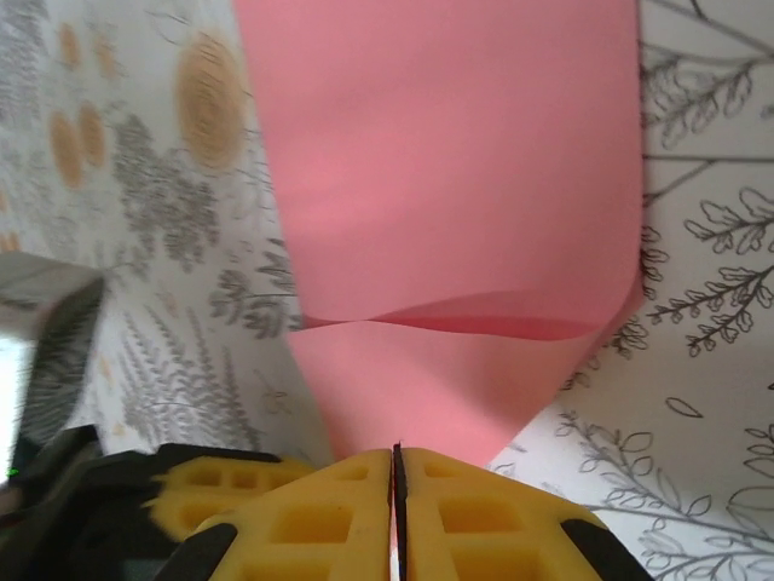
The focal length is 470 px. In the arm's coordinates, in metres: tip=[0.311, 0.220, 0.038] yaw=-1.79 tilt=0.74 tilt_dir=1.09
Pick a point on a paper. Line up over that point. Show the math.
Paper: at (452, 142)
Spot straight below the gripper: (468, 416)
Offset right in the picture ≈ -0.005 m
Offset up in the picture ≈ 0.062 m
Picture right, in the arm's axes = (cos(yaw), sin(yaw)) = (cos(-1.79), sin(-1.79)) = (-0.217, -0.976)
Picture up, in the arm's axes = (-sin(yaw), cos(yaw)) = (0.976, -0.217)
Move = offset right * picture right + offset up * picture up = -0.005 * (-0.217, -0.976) + 0.062 * (0.976, -0.217) = (0.062, -0.009) m
New position = tip + move = (0.311, 0.220) + (0.062, -0.009) = (0.373, 0.211) m
Distance to move = sqrt(0.062^2 + (-0.009)^2) = 0.063 m
Lined up before moving (within 0.02 m)? 0.063 >= 0.02, so no
